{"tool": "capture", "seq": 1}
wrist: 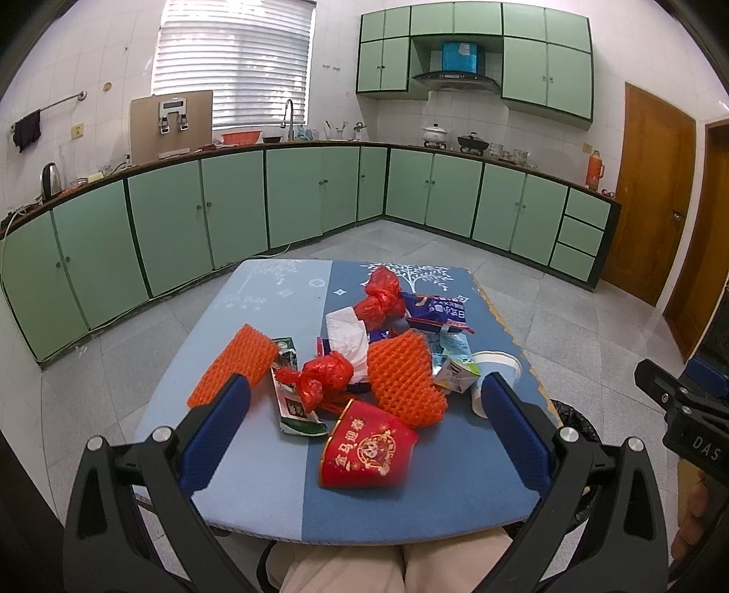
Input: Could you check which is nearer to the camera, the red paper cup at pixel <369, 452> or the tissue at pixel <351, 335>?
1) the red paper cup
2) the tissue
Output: 1) the red paper cup
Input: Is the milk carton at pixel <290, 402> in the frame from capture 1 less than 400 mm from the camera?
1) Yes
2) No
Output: 1) Yes
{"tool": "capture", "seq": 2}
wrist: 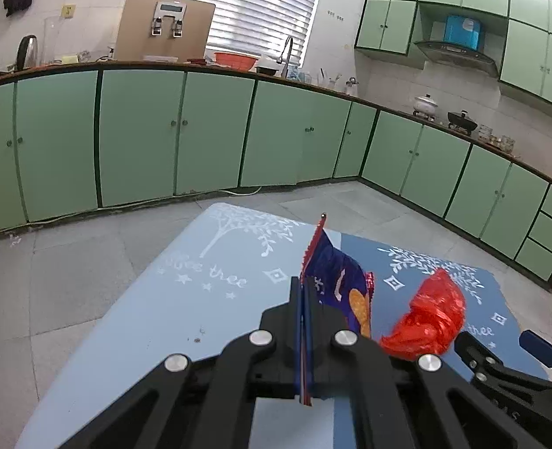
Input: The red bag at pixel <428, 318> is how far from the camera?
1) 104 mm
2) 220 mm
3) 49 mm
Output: 2) 220 mm
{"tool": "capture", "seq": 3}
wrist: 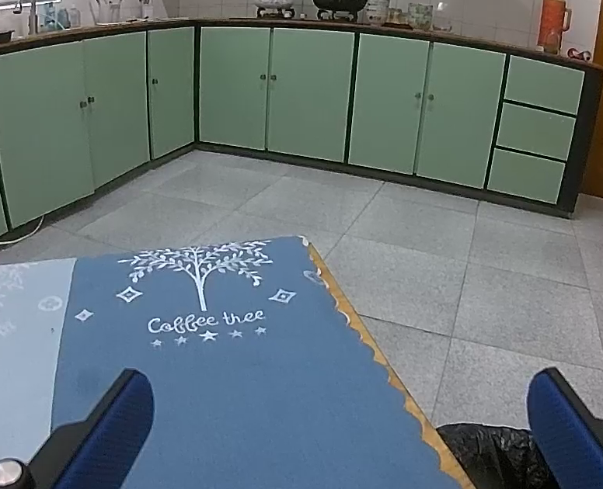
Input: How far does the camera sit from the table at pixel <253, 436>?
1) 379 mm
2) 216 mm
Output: 1) 379 mm
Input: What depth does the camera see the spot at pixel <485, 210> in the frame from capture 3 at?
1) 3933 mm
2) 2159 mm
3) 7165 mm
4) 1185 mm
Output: 2) 2159 mm
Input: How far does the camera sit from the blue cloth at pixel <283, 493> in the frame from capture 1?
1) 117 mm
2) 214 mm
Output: 2) 214 mm
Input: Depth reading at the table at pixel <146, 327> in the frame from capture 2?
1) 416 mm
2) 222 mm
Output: 2) 222 mm
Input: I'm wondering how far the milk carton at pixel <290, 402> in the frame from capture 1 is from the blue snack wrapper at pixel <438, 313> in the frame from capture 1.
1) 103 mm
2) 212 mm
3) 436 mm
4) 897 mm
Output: 2) 212 mm
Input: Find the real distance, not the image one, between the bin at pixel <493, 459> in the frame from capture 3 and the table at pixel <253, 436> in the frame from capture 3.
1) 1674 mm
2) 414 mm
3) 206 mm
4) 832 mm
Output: 2) 414 mm
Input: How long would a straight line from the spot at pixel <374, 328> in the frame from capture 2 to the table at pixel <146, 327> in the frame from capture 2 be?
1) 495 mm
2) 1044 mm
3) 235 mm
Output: 3) 235 mm
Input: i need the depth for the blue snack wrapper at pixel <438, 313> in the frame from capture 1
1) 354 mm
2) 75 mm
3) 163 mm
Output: 1) 354 mm
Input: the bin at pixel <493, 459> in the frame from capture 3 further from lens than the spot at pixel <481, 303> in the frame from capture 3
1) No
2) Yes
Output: 1) No
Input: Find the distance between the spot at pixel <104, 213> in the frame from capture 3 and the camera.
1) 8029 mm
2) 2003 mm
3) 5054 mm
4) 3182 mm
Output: 2) 2003 mm
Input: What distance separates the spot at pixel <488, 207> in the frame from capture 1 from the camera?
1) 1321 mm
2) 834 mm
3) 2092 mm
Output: 3) 2092 mm
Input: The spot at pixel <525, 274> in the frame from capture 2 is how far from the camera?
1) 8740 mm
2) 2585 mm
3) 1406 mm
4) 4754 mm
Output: 3) 1406 mm
